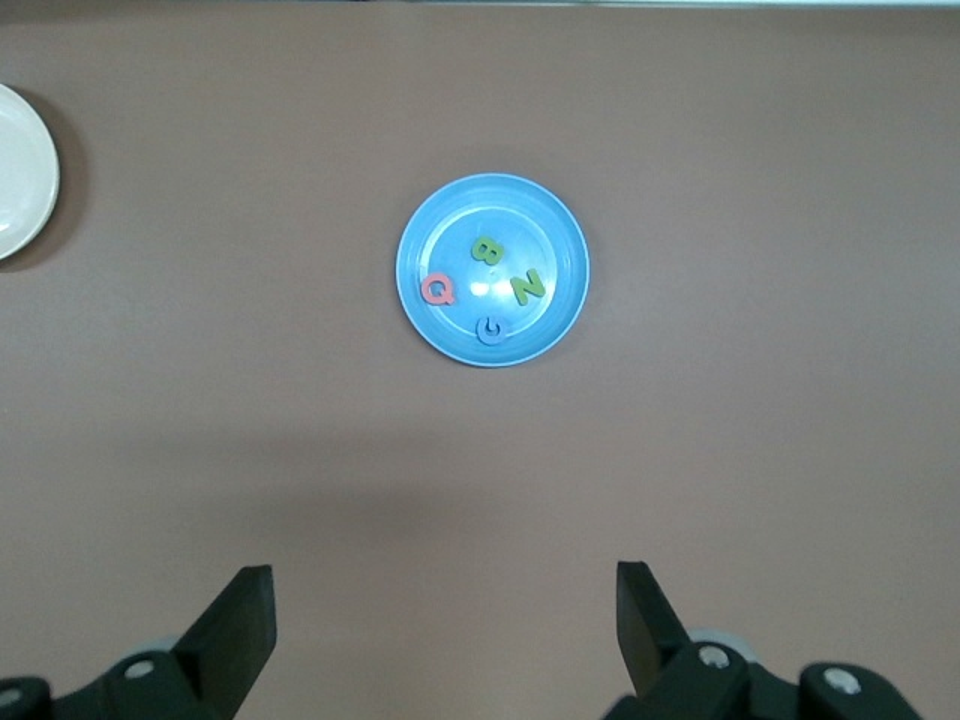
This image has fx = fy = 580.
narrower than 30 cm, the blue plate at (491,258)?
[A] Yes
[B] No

A

